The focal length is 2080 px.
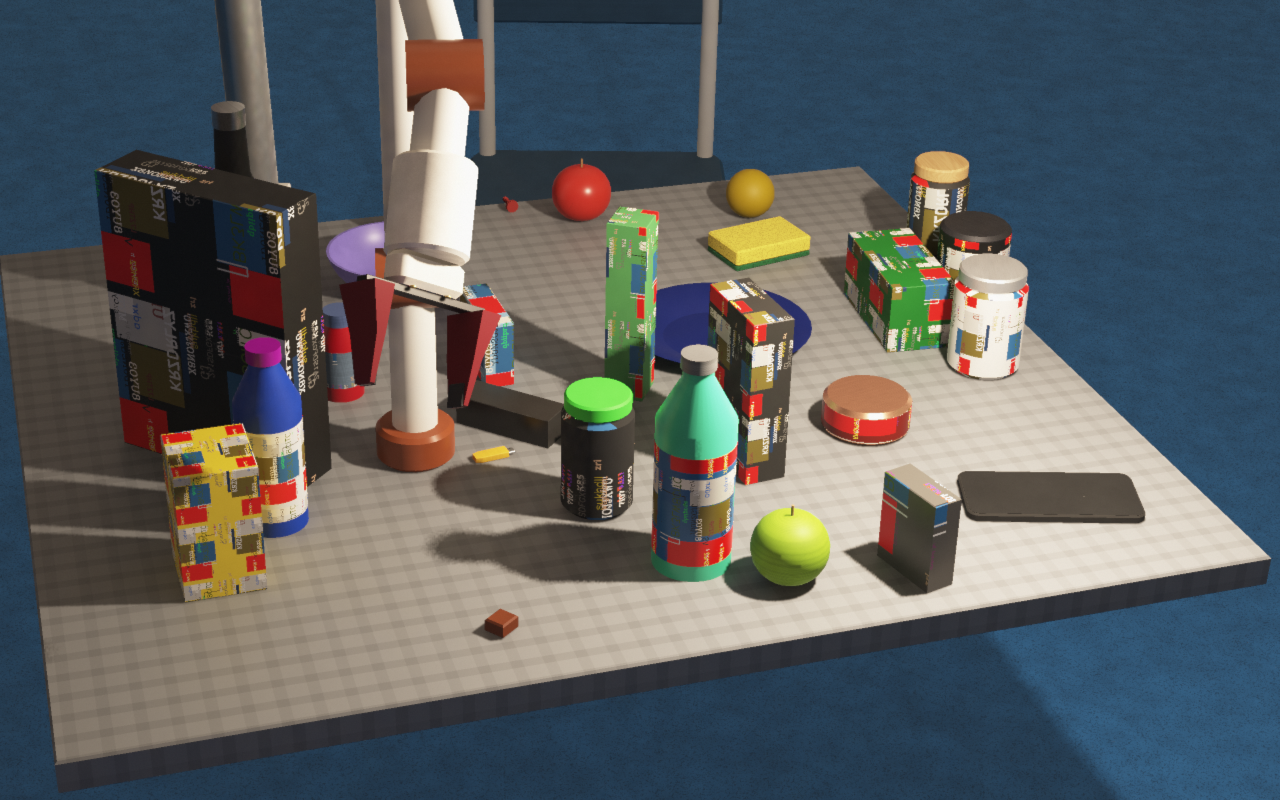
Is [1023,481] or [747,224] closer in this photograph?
[1023,481]

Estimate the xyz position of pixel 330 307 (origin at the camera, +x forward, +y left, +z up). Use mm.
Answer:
(1994, 297, 89)

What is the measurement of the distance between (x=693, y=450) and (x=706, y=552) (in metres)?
0.100

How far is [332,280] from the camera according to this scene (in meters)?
2.254

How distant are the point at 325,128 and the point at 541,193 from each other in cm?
162.0

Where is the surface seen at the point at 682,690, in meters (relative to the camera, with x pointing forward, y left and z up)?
(3.045, -0.062, -0.425)

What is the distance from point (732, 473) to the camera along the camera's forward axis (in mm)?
1726

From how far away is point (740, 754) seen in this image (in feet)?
9.571

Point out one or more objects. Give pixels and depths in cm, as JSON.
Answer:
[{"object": "box", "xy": [214, 512], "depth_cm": 168.1}]

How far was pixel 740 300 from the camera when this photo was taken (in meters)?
1.861

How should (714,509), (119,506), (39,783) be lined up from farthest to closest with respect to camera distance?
1. (39,783)
2. (119,506)
3. (714,509)

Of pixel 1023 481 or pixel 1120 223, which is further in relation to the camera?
pixel 1120 223

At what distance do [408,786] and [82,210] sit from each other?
6.930ft

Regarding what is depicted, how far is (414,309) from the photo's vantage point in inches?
72.31

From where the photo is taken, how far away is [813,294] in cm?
225.0

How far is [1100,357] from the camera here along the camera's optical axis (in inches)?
157.75

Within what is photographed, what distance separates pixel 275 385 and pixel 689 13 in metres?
1.930

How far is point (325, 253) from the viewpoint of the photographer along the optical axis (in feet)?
7.592
